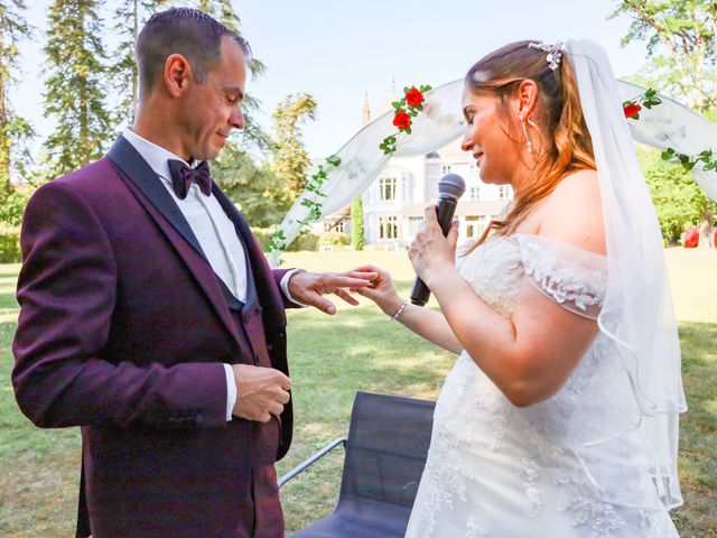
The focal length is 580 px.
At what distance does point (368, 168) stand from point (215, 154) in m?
4.44

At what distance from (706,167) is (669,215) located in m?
30.5

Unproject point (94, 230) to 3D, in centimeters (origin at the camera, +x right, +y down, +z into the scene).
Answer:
(-66, -10, 145)

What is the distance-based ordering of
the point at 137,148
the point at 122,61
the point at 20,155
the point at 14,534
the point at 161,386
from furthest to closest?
the point at 122,61 > the point at 20,155 > the point at 14,534 > the point at 137,148 > the point at 161,386

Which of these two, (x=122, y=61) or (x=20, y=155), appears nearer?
(x=20, y=155)

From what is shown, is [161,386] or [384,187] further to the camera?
[384,187]

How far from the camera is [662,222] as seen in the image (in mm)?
33750

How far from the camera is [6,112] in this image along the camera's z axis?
16.2 meters

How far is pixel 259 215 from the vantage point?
1542 inches

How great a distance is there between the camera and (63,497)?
15.6 feet

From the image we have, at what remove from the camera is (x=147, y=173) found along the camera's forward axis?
1.69m

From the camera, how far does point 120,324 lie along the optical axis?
1.53m

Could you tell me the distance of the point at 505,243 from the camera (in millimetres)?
1716

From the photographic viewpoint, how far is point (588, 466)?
170 cm

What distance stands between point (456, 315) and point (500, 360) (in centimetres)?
16

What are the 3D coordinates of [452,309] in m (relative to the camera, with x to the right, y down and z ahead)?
(0.25, 0.11, 1.54)

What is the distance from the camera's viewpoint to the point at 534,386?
4.77 ft

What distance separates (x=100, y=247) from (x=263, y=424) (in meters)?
0.75

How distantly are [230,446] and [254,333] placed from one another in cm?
34

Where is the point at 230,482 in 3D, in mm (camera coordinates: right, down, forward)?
(-366, 610, 1658)

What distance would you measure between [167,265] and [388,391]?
20.2ft

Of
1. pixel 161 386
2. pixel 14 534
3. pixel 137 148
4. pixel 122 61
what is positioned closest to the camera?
pixel 161 386

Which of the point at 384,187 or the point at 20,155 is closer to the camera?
the point at 20,155
